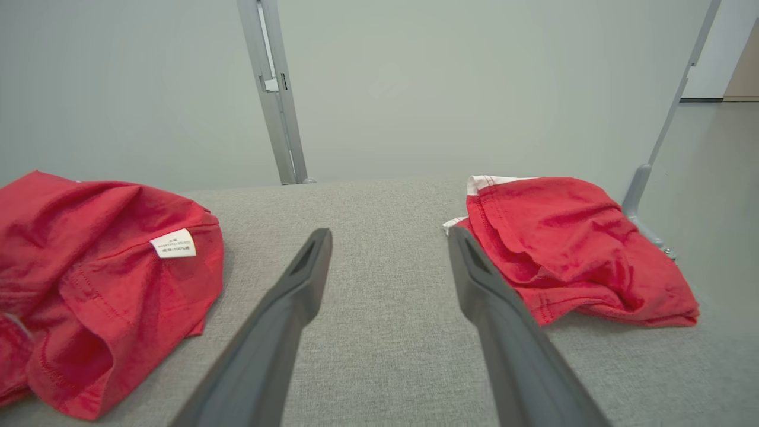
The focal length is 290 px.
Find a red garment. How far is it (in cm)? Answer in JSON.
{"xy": [109, 303], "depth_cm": 19.0}
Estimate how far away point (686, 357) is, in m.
0.199
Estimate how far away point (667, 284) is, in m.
0.216
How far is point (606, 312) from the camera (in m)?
0.204
